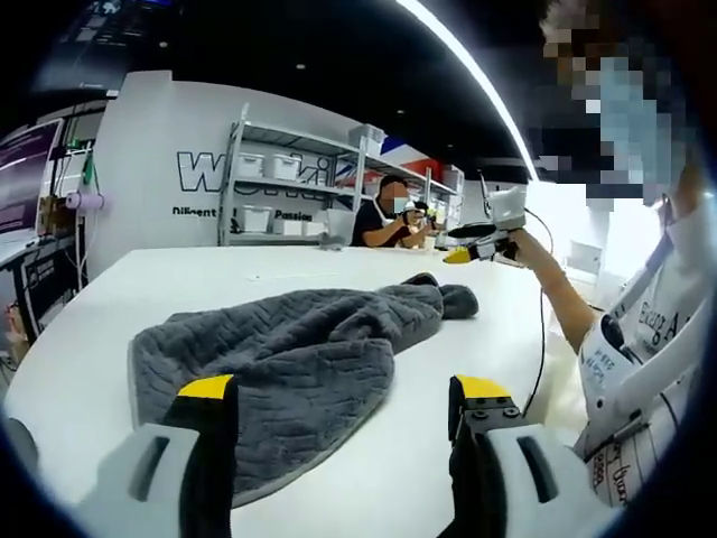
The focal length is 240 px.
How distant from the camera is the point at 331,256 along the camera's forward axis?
104.7 centimetres

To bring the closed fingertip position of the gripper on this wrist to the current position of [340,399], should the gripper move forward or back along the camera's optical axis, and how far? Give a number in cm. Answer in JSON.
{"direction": "forward", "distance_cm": 6.2}

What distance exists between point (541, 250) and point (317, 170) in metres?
3.122

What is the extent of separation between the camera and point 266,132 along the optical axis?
6.716 feet

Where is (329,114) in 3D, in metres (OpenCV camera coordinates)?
(-0.305, -2.288, 2.927)

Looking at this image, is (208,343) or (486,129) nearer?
(208,343)

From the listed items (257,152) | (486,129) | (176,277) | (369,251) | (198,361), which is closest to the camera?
(198,361)

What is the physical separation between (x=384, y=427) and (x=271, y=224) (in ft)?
9.454

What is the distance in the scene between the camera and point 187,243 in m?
2.151

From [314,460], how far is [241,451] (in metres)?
0.051

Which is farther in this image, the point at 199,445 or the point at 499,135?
the point at 499,135

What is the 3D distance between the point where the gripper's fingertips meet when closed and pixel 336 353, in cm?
10.8

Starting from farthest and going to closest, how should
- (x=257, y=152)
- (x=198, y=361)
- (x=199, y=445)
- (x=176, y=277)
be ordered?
(x=257, y=152) > (x=176, y=277) > (x=198, y=361) > (x=199, y=445)

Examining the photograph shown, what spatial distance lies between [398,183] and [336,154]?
166.8 centimetres

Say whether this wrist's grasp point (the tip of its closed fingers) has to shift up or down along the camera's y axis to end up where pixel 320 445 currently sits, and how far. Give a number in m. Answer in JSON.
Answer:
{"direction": "down", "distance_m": 0.073}

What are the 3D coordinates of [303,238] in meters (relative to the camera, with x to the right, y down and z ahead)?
(-0.504, -0.345, 2.456)

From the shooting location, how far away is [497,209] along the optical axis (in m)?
0.365

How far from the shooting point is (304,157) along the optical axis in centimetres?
285.7

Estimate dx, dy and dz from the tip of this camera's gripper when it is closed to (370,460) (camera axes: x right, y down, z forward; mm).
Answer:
(17, 88, 8)

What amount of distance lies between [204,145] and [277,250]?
81.06 inches

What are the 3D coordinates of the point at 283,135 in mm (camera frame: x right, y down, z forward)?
(-708, -1440, 2148)

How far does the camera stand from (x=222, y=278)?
0.534 meters

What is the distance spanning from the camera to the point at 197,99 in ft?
5.663

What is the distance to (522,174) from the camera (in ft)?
14.273

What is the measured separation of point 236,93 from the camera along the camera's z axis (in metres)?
2.027

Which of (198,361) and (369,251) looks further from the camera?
(369,251)

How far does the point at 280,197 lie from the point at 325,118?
1387 mm
